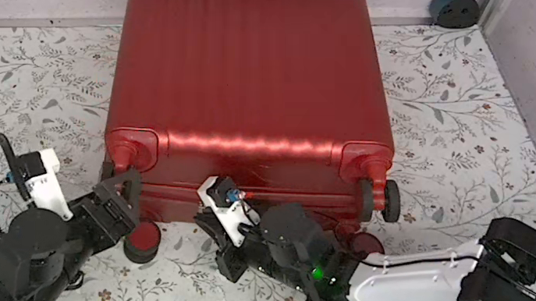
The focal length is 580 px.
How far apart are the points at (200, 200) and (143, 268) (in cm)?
20.6
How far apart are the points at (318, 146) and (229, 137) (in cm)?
11.6
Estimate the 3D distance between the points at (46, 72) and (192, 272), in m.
0.499
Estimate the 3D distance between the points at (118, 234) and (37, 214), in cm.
11.8
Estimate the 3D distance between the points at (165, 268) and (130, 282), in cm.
5.7
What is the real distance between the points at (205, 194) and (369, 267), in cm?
21.7
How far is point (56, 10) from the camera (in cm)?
126.5
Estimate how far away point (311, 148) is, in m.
0.763
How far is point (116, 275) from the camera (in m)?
0.896
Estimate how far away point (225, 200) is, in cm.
74.2
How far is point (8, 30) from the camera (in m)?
1.231
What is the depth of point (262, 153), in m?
0.763
